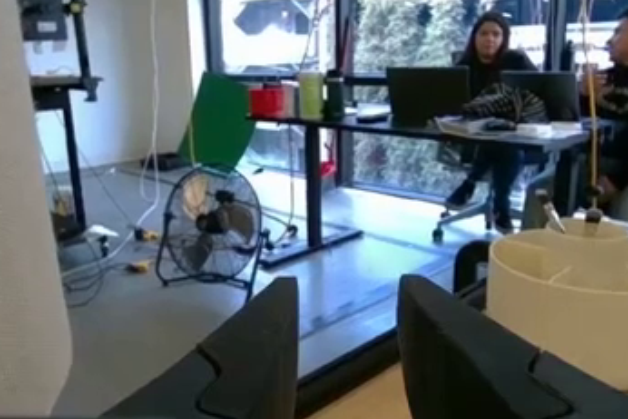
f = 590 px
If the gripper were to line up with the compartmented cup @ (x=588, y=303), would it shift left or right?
Right.
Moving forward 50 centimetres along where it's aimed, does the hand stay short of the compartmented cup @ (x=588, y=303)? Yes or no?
No.
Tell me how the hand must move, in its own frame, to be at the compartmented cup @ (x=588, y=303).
Right: 19.6 centimetres; down: 15.4 centimetres; forward: 27.2 centimetres.
